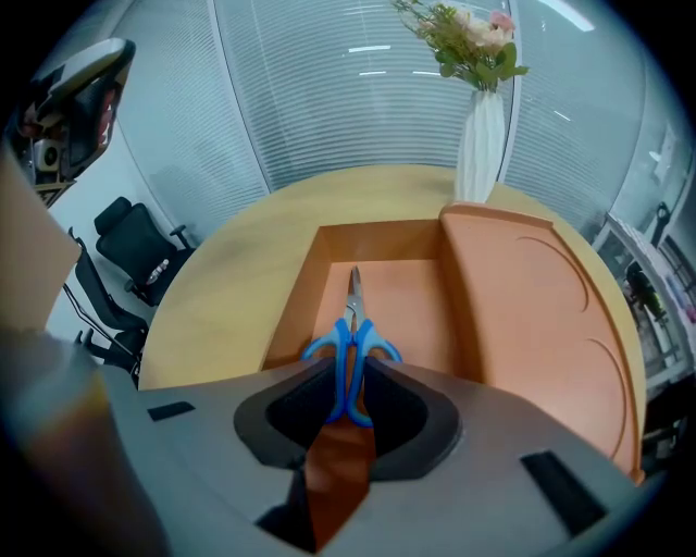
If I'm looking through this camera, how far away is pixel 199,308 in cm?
17.7cm
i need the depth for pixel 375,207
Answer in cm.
29.4cm
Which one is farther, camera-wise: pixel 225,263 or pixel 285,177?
pixel 285,177
